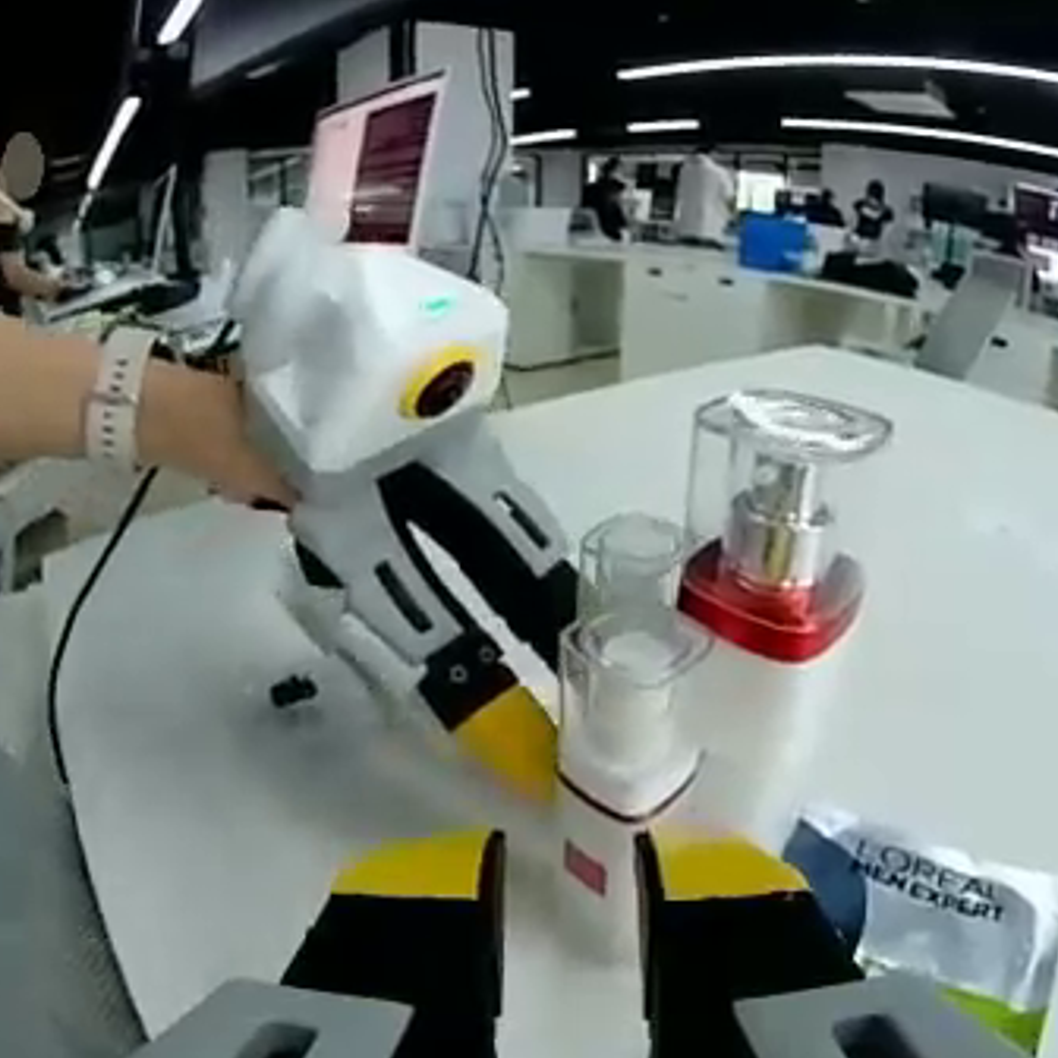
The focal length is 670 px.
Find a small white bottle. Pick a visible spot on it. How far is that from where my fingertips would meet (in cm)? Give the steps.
Where the fingertips would meet: pixel (627, 809), depth ~ 12.8 cm
Small white bottle: pixel (628, 754), depth ~ 14.0 cm
Ahead = object depth - fingertip depth = 14.0 - 12.8 = 1.2 cm
Right of the fingertips ~ 0.1 cm
Down from the fingertips ~ -0.8 cm
Distance = sqrt(ahead**2 + right**2 + down**2) = sqrt(1.2**2 + 0.1**2 + (-0.8)**2) = 1.4 cm
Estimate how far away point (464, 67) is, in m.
3.52
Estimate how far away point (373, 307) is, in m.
0.17
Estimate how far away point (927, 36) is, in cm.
301.7
